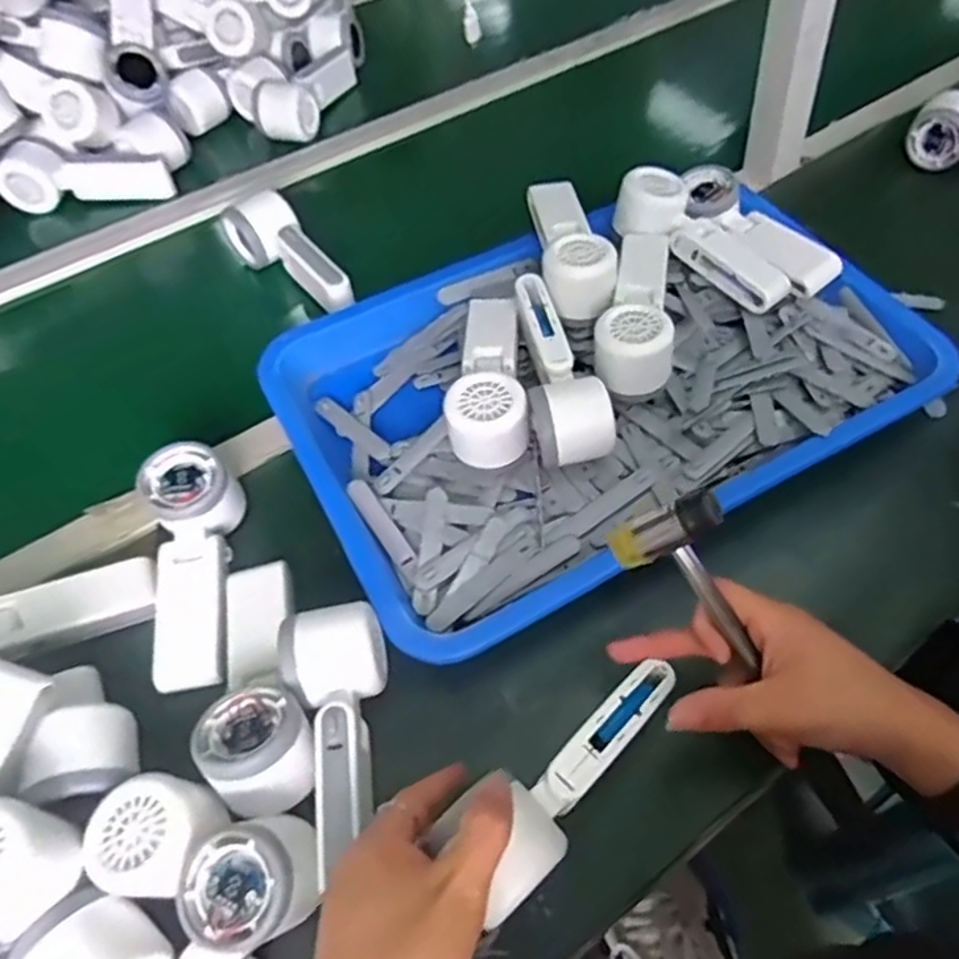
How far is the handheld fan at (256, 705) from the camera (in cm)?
45.7
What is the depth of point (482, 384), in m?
0.54
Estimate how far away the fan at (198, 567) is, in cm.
51.0
